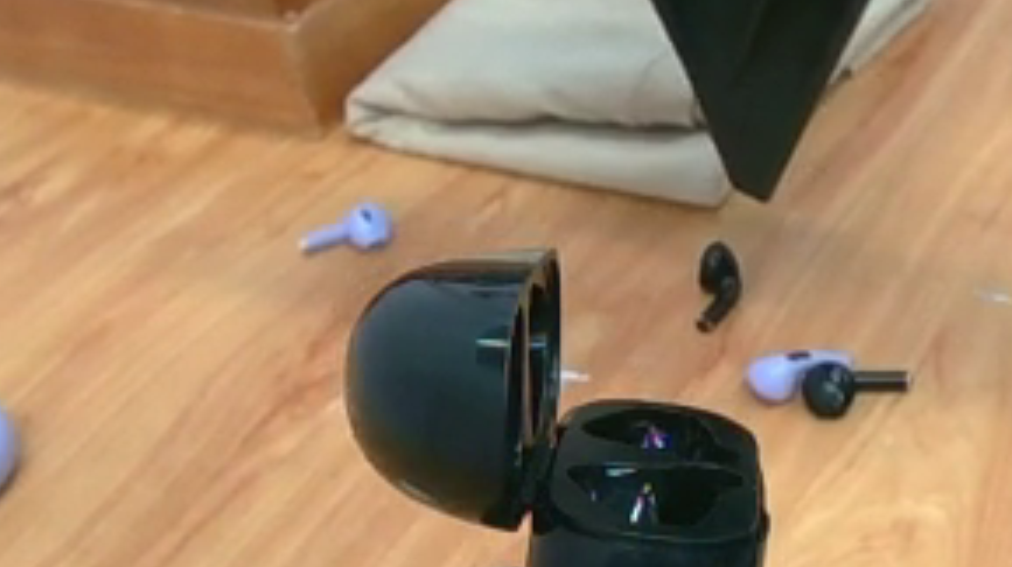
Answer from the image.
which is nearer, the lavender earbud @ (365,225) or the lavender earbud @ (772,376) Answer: lavender earbud @ (772,376)
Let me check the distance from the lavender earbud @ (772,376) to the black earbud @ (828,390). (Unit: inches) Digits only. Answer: 0.7
